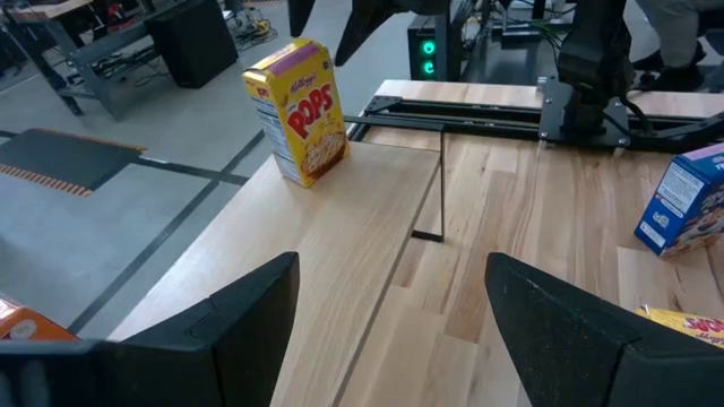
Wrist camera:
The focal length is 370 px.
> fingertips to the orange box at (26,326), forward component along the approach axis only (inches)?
Roughly 1.7 in.
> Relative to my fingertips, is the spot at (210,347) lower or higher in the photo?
Lower.
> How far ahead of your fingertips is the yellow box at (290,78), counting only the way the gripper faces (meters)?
Roughly 0.239 m.
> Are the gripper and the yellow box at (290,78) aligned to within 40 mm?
Nope.
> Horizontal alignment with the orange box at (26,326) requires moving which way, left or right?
Left.
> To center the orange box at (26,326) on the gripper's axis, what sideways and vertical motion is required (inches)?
Left 6.7 in; down 2.2 in.
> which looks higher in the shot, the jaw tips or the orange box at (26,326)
The jaw tips.
